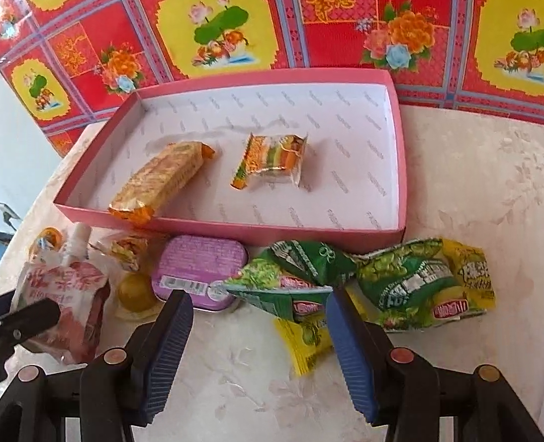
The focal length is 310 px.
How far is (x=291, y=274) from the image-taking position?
0.465 ft

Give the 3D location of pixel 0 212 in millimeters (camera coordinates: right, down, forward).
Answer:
(-985, -24, 800)

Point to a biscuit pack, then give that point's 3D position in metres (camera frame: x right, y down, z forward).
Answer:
(159, 180), at (-0.079, -0.029, 0.206)

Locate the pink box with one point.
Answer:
(396, 160)

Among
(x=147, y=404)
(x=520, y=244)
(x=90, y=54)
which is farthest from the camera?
(x=90, y=54)

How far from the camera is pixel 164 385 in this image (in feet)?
0.249

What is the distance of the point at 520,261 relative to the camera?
15.4 centimetres

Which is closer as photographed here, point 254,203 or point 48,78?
point 254,203

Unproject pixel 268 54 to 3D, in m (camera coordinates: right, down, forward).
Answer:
(-0.003, -0.156, 0.260)

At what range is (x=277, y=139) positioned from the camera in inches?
8.75

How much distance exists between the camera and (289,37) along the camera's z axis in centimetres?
24.1

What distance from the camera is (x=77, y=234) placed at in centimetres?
19.3

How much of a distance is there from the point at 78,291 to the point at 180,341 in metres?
0.120

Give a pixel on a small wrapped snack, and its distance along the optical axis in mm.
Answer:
[272, 160], 212 mm

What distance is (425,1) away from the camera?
18.0 centimetres

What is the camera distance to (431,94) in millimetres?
252

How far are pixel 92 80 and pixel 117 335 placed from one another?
12.02 inches

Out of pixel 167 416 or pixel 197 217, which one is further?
pixel 197 217

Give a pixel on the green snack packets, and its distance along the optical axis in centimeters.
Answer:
[361, 281], 15.8 centimeters

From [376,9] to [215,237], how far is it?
0.221m

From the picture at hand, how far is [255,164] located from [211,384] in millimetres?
146

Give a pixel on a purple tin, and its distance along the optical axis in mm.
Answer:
[203, 271], 178 mm
